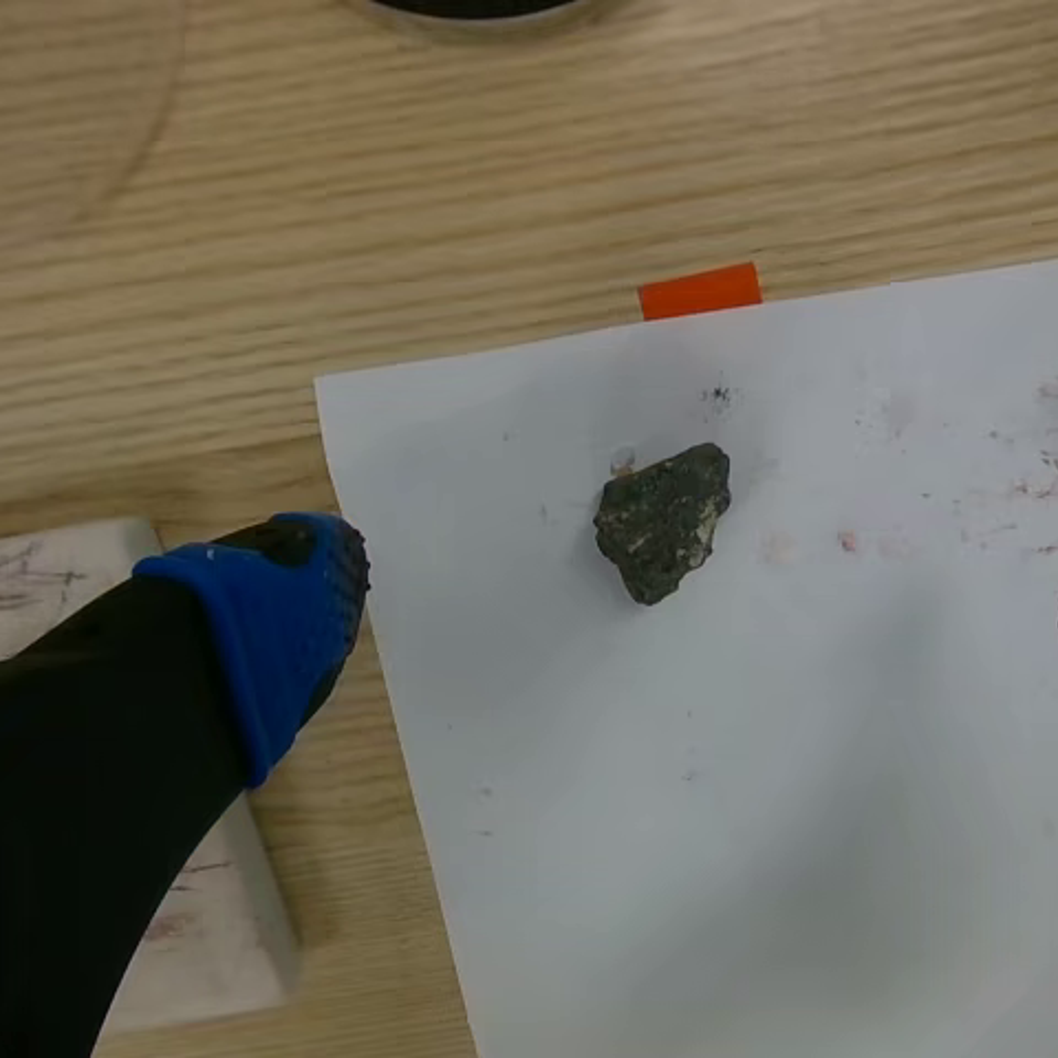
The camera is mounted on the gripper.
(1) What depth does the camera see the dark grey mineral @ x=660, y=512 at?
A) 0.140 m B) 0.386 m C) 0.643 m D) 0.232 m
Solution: A
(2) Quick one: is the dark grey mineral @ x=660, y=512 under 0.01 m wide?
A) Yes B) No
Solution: B
